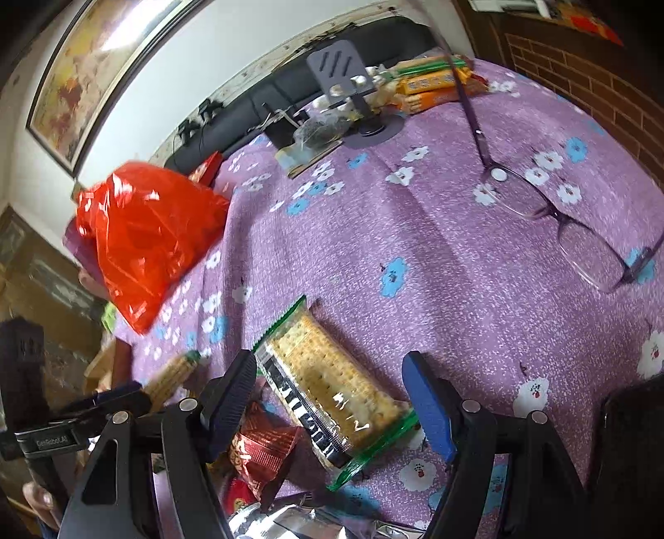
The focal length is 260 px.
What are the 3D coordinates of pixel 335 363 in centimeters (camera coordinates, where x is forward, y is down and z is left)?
(12.9, 4.0, -0.4)

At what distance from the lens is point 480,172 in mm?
154

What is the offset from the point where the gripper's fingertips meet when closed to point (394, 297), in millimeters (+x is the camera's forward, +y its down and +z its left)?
(18, -30, -38)

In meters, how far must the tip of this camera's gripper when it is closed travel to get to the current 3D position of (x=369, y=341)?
0.027

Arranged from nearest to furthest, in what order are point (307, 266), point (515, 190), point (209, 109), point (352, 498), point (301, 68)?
point (352, 498) < point (515, 190) < point (307, 266) < point (301, 68) < point (209, 109)

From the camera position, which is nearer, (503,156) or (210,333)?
(503,156)

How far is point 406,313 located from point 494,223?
8.2cm

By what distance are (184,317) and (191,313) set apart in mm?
18

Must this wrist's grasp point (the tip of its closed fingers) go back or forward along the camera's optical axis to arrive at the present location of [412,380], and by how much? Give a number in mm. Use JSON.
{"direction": "back", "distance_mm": 30}

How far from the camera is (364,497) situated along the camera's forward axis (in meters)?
0.098

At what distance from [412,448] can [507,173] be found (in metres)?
0.190

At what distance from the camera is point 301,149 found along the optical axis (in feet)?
1.040

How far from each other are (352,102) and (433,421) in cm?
31.9

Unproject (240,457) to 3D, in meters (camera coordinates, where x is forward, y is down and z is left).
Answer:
(0.110, 0.093, 0.047)

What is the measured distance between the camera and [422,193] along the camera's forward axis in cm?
17.4

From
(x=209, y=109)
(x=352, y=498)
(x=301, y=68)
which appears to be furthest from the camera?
(x=209, y=109)

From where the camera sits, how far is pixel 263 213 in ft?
0.939

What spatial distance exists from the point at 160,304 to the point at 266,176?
0.816ft

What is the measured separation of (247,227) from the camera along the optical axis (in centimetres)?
27.3

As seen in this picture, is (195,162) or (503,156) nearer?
(503,156)

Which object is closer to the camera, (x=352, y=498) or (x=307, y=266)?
(x=352, y=498)

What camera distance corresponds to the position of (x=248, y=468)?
104 millimetres

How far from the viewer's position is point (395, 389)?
0.397 ft

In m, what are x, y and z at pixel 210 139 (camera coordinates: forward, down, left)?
(1.191, -0.858, 0.683)

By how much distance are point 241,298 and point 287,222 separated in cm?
8.6

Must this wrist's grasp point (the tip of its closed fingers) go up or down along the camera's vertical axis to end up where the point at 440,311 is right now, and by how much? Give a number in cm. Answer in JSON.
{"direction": "up", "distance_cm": 2.3}

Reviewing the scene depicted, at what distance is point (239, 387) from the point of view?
0.296 ft
